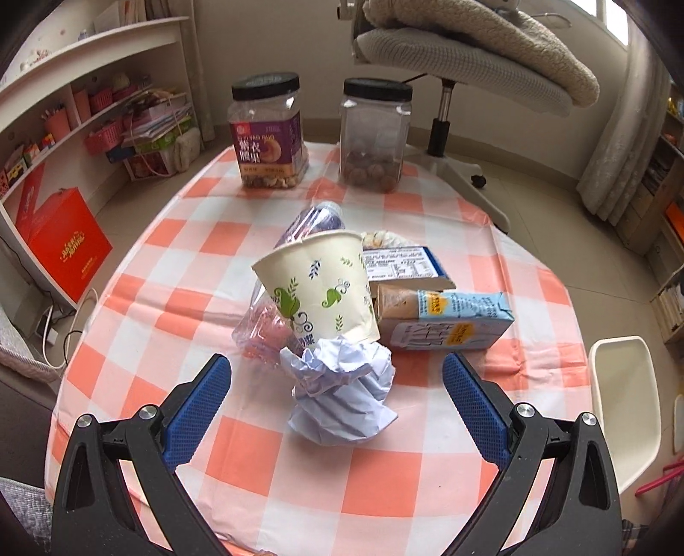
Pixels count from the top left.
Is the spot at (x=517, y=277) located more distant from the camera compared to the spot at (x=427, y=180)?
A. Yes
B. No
B

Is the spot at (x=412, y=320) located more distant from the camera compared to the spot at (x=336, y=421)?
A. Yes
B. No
A

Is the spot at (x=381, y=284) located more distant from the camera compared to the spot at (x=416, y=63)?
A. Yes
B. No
B

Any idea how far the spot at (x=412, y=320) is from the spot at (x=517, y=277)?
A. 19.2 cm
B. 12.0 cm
A

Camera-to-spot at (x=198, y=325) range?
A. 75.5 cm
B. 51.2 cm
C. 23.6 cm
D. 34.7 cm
C

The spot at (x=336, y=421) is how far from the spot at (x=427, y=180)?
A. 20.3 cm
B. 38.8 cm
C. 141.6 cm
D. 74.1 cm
B

